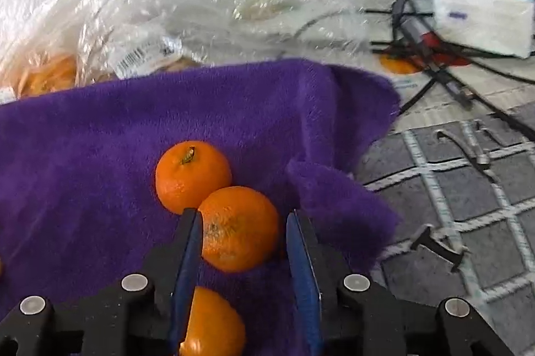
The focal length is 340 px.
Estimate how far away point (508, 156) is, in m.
0.162
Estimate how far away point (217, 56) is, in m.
0.245
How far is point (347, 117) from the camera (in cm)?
19.7
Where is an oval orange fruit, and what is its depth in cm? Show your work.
Position in the image: (241, 223)
Opposite edges: (236, 186), (243, 270)
Size in the image = √((243 - 236)² + (270 - 186)²) = 84 px
Actual size ≈ 3.9 cm
Distance = focal length × actual size / size in the image = 340 × 3.9 / 84 = 15.8 cm
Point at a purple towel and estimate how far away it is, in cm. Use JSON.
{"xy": [60, 169], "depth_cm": 24.2}
